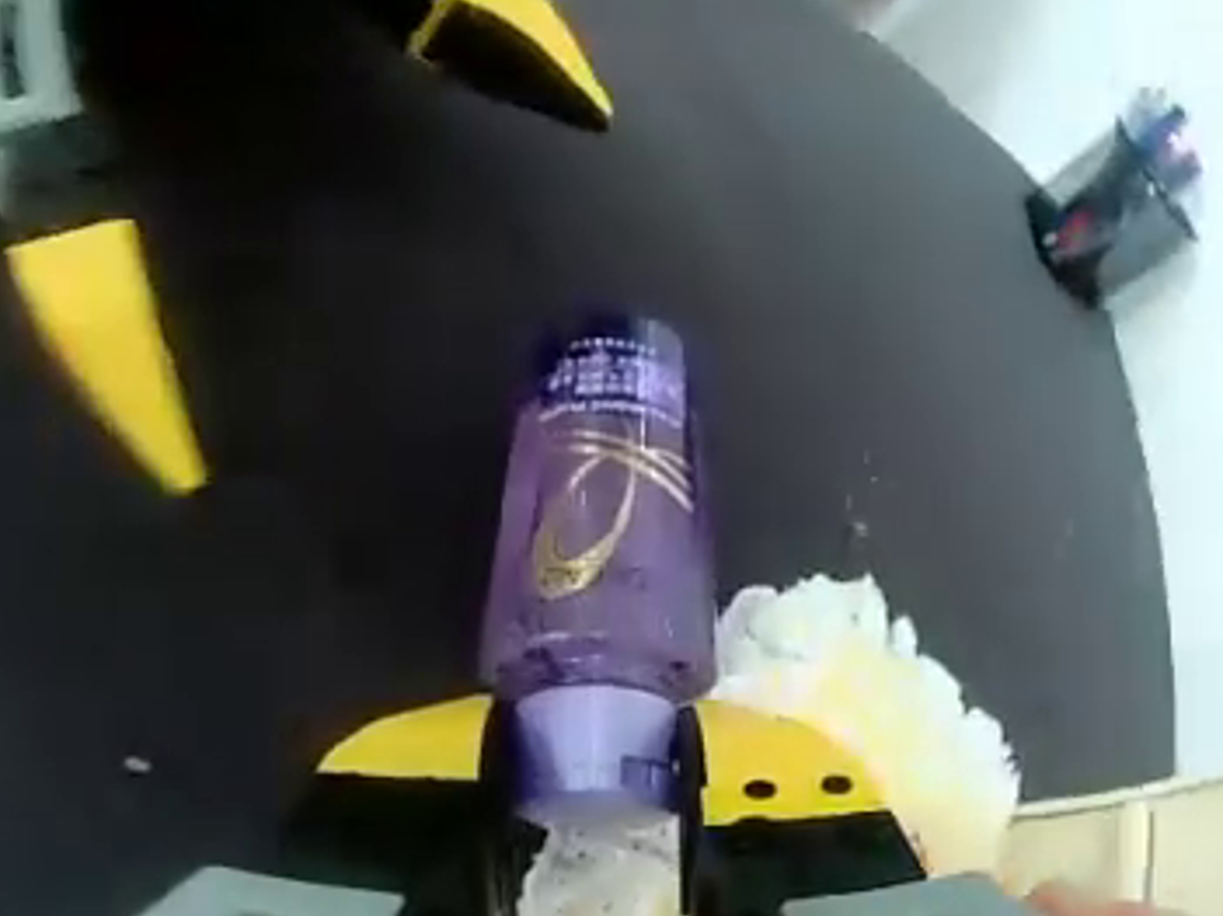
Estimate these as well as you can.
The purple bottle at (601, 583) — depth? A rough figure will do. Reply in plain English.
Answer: The purple bottle at (601, 583) is at a depth of 12 cm.
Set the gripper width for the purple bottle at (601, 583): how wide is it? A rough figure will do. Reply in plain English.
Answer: Edge to edge, the purple bottle at (601, 583) spans 4 cm.
